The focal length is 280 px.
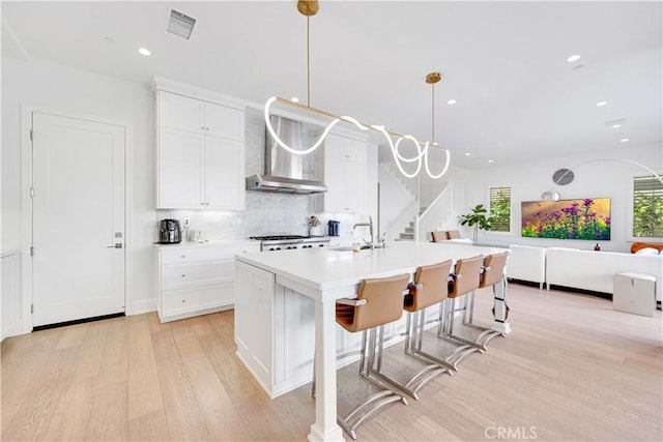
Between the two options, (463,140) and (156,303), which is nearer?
(156,303)

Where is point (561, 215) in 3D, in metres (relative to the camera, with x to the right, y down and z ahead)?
(6.07, -0.14, 7.31)

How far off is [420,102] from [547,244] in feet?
20.8

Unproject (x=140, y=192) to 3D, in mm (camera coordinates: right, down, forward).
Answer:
(-2422, -368, 3516)

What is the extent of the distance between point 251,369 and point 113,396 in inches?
35.7

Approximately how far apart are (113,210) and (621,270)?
22.7ft

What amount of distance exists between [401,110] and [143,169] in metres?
3.67

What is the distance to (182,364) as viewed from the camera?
2307 millimetres

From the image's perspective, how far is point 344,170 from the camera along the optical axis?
5211 mm

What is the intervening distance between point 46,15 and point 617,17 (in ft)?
15.3

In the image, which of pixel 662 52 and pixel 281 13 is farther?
pixel 662 52

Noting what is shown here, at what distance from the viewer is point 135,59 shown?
2.92 metres

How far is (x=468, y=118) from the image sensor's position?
455cm

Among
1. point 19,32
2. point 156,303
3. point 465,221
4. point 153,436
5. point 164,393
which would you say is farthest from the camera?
point 465,221

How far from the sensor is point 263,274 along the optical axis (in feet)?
6.38

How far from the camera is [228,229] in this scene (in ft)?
13.6

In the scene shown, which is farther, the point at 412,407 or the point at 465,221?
the point at 465,221

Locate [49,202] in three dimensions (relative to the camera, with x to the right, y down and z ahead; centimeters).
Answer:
(-307, -20, 302)

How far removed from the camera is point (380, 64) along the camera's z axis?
2.97m

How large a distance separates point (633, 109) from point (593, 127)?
92 centimetres

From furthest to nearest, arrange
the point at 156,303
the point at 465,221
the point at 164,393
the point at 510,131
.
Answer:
the point at 465,221 > the point at 510,131 > the point at 156,303 > the point at 164,393

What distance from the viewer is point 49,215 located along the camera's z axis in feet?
9.91

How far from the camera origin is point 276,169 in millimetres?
4352
